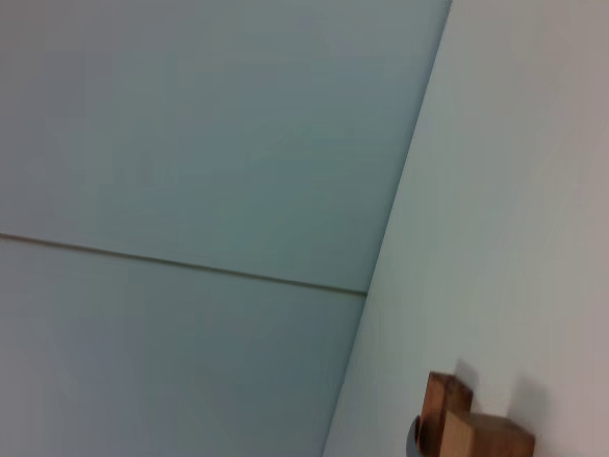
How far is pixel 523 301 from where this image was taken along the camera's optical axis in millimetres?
299

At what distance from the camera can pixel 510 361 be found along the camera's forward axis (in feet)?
0.982

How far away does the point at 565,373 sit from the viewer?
0.833ft

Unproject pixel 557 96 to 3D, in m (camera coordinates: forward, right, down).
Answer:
(0.305, 0.122, -0.064)

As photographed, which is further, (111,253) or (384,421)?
(111,253)

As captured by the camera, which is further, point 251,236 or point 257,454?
point 257,454

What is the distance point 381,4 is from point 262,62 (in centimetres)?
10.5

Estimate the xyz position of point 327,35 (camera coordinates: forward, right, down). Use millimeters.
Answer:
(508, 18, -154)

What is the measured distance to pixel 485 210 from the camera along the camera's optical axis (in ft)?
1.179

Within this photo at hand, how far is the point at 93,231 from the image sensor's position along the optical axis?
537 millimetres

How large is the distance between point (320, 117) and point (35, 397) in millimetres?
359

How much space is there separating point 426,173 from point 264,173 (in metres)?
0.139

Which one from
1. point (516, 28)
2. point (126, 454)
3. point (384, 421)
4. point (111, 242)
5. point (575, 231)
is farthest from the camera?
point (126, 454)

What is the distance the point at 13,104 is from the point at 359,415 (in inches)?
14.81

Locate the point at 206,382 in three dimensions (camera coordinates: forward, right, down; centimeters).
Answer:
(59.7, -9.2, 14.5)

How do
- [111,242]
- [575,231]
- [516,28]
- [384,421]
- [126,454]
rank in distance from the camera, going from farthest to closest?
[126,454], [111,242], [384,421], [516,28], [575,231]

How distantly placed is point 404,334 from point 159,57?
284mm

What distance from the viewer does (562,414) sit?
25.1 centimetres

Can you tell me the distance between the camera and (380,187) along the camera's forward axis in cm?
55.4

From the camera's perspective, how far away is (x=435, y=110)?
48.9 cm

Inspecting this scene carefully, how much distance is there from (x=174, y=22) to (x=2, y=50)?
13.0cm

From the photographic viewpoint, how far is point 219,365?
0.593m

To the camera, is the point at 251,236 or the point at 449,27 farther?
the point at 251,236
